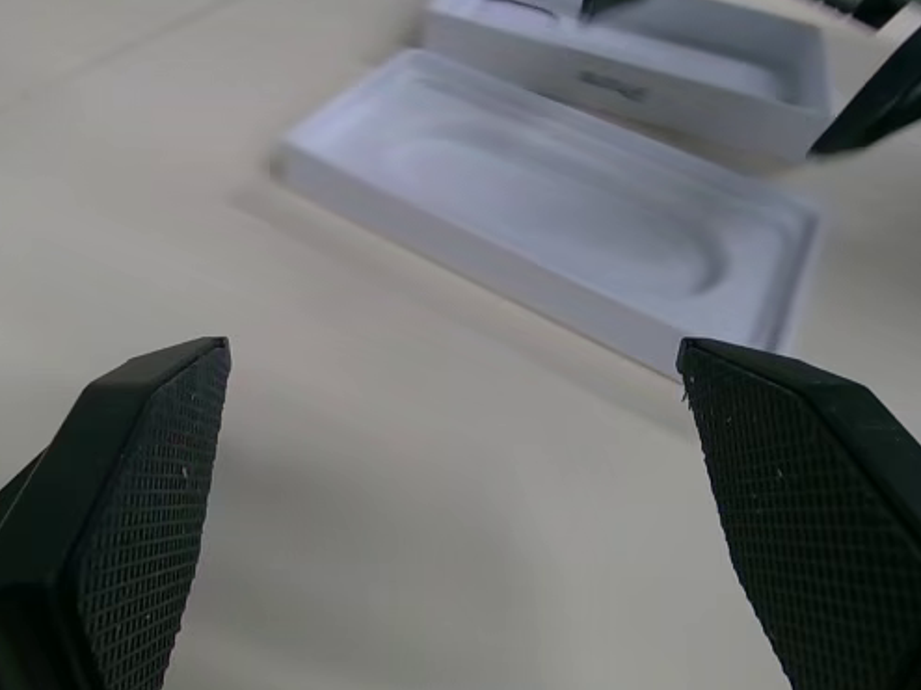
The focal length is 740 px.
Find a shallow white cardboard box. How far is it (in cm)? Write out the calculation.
Location: (614, 231)
Edge pixels: (311, 119), (795, 310)
Size in pixels = sqrt((795 - 311)^2 + (310 - 119)^2) = 520 px
True size: about 18.1 cm
Distance = focal length * true size / size in pixels = 740 * 18.1 / 520 = 25.8 cm
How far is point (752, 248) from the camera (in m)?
0.265
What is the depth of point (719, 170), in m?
0.281
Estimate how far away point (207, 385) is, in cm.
9.4
